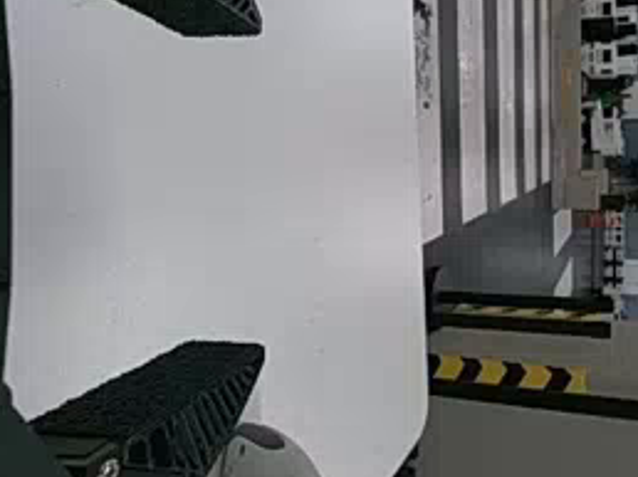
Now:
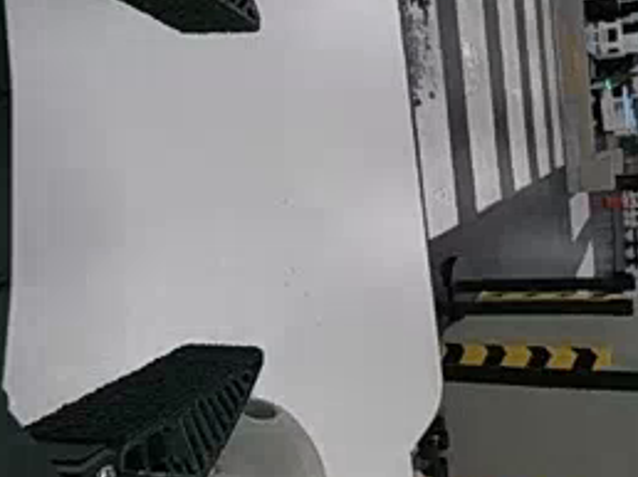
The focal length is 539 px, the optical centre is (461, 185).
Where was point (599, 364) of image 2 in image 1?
[572, 386]
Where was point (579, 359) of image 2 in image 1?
[553, 380]
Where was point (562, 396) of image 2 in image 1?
[533, 417]
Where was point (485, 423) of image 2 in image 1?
[456, 436]
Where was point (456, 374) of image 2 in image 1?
[433, 388]
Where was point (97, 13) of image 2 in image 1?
[148, 55]
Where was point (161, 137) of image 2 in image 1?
[195, 172]
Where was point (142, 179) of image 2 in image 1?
[175, 213]
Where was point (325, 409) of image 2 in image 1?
[321, 433]
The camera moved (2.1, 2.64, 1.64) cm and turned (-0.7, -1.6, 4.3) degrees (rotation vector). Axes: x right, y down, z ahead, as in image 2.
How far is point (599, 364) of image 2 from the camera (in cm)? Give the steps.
Match in image 1: (572, 386)
Lens distortion: small
Without the rotation = (572, 386) rotated by (0.7, 1.6, -4.3) degrees = (602, 370)
Disparity in y = 370 - 364 = 6 px, too small to triangulate
Estimated depth ≈ 212.9 cm
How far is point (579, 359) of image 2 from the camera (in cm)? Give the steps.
Match in image 1: (553, 380)
Lens distortion: small
Without the rotation = (553, 380) rotated by (0.7, 1.6, -4.3) degrees = (582, 366)
Disparity in y = 366 - 359 = 7 px, too small to triangulate
Estimated depth ≈ 217.4 cm
